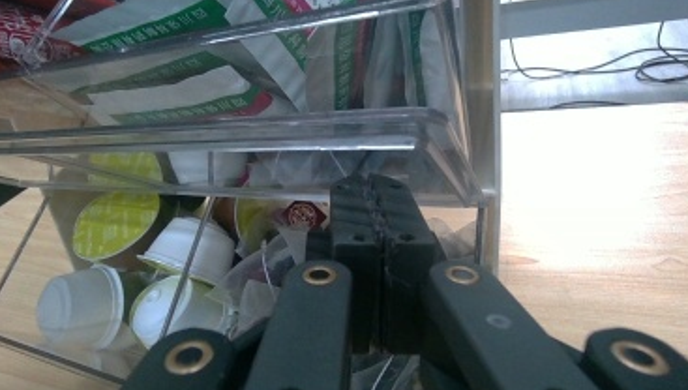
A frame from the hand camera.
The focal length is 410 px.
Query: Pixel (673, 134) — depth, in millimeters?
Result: 349 millimeters
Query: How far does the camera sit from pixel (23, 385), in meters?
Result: 0.281 meters
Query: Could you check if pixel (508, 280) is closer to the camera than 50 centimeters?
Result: Yes
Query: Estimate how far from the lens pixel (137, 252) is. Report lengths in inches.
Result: 8.5 inches
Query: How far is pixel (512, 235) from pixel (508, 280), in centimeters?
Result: 4.3 centimeters
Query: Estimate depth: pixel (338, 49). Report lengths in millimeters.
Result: 104 millimeters
